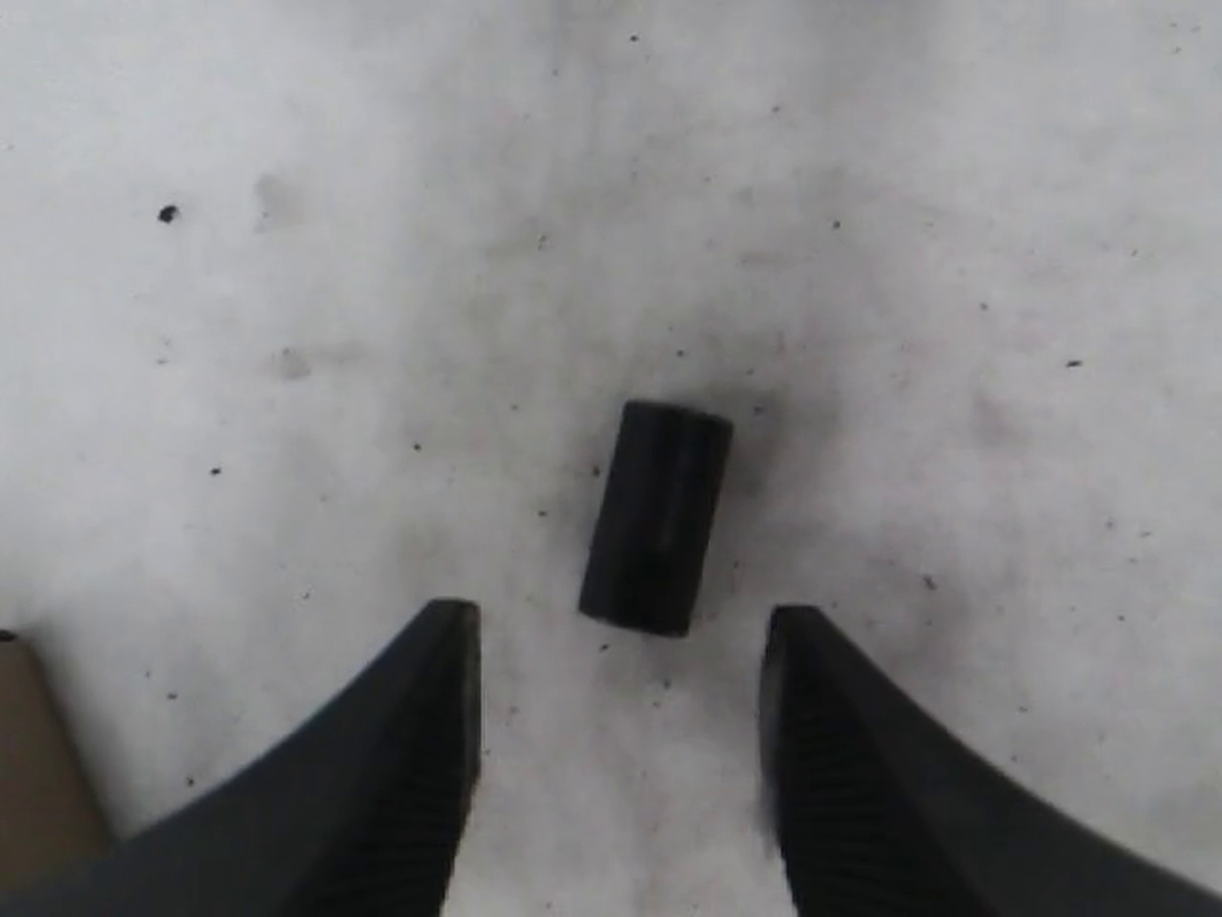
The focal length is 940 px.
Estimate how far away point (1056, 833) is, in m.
0.071
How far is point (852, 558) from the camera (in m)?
0.146
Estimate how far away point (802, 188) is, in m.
0.154
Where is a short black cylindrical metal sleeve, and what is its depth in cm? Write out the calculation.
Location: (659, 518)
Endpoints: (631, 629), (680, 407)
Size in pixels = √((680 - 631)² + (629 - 407)²) = 227 px
Physical size ≈ 3.4 cm
Depth = focal length · physical size / size in pixels = 940 · 3.4 / 227 = 14.1 cm
